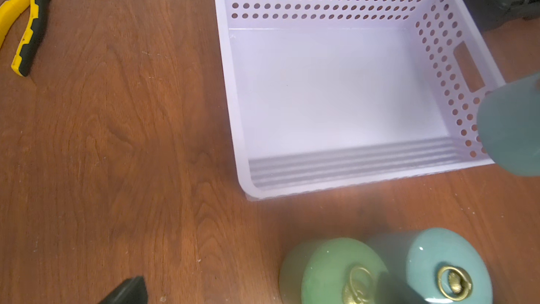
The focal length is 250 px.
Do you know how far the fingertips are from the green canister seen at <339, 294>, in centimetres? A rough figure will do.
12 centimetres.
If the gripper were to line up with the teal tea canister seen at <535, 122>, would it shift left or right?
Right.
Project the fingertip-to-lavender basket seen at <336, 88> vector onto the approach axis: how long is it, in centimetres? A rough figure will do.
29 centimetres.
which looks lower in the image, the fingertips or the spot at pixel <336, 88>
The fingertips.
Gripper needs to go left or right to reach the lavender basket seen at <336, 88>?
Right.
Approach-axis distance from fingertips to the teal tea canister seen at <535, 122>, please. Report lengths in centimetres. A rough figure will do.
9 centimetres.
